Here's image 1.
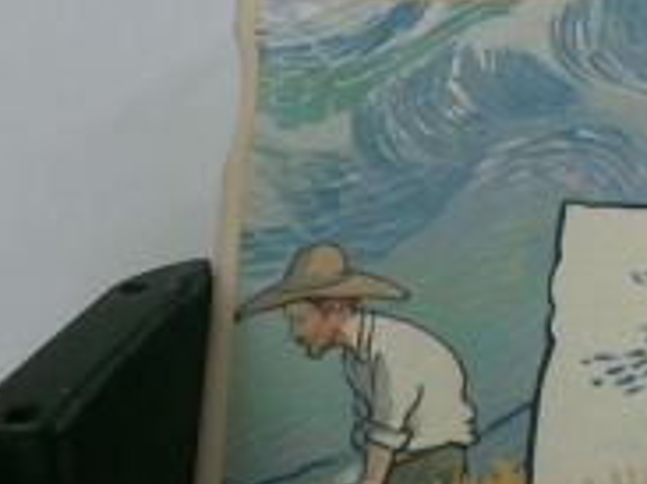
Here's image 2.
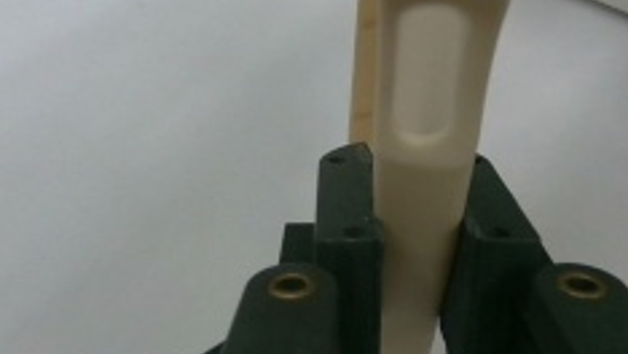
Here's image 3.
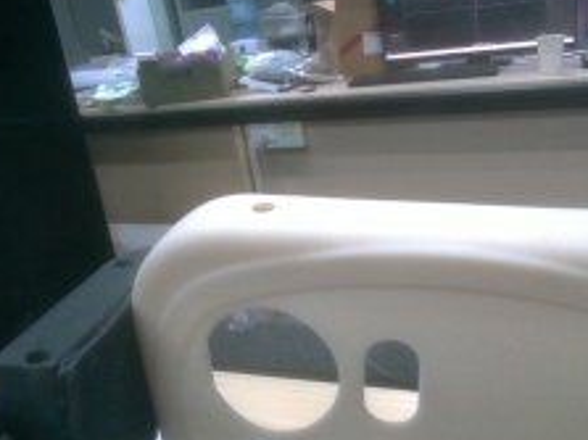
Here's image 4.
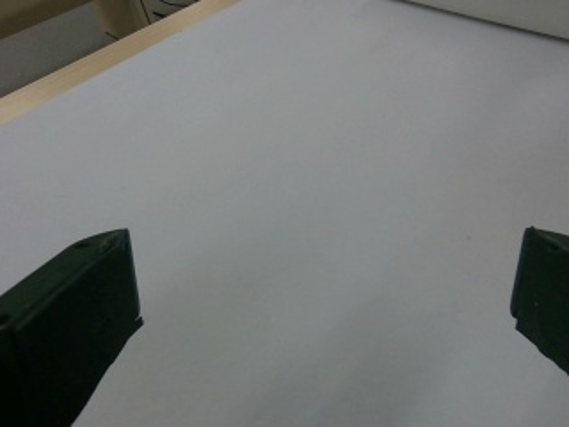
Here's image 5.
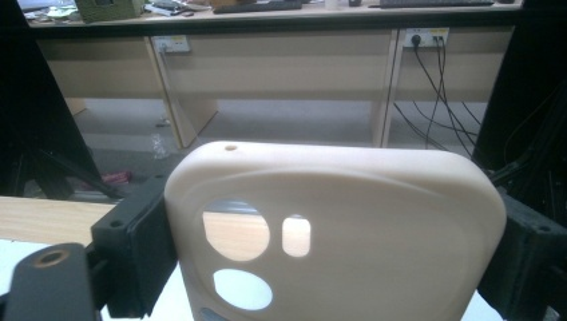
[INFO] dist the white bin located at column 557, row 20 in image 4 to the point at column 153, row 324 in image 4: 36.4 centimeters
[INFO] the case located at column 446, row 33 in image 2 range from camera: 6.2 centimeters
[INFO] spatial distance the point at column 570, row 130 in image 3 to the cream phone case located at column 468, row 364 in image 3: 156.3 centimeters
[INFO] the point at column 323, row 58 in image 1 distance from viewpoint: 9.2 centimeters
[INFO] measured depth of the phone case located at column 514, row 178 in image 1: 8.2 centimeters
